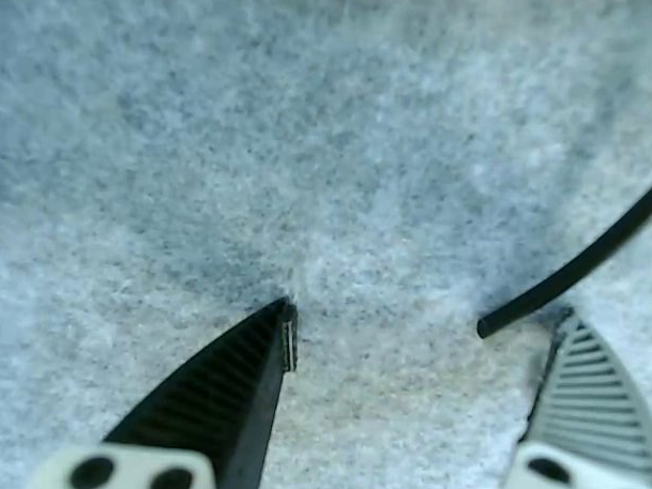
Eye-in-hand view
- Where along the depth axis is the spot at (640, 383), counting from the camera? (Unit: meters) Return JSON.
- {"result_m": 0.129}
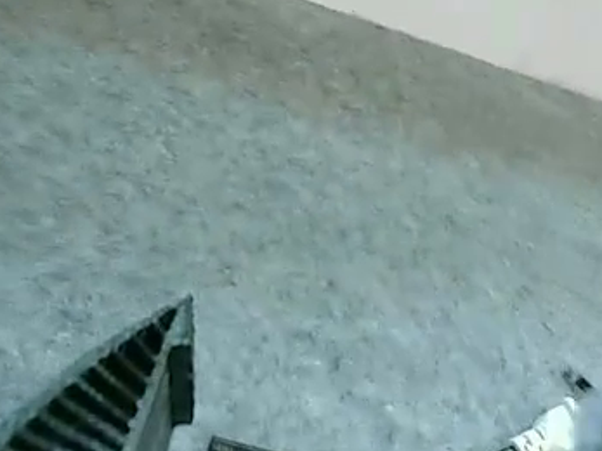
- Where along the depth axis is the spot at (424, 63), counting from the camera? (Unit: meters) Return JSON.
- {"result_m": 0.480}
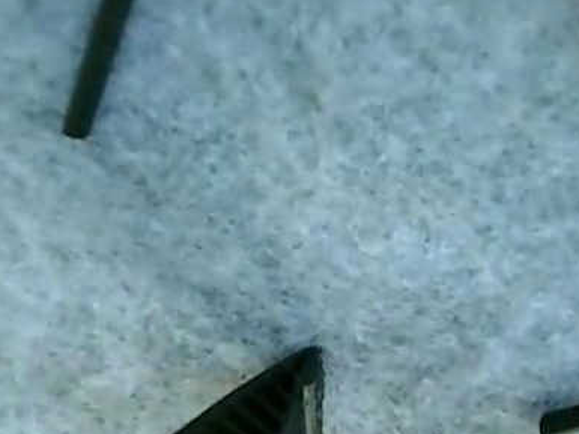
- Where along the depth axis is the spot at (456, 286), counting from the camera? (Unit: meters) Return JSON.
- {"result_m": 0.105}
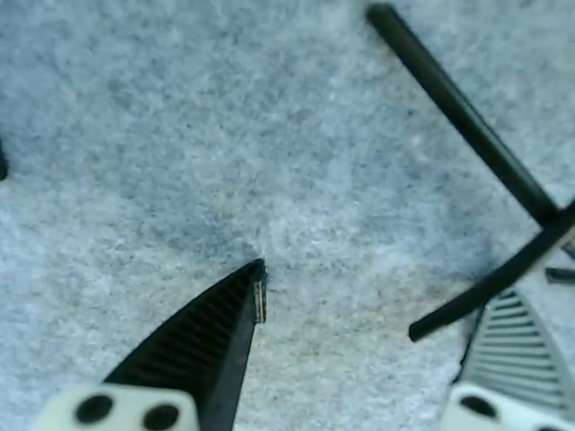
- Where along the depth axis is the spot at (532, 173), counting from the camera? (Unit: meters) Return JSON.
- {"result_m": 0.097}
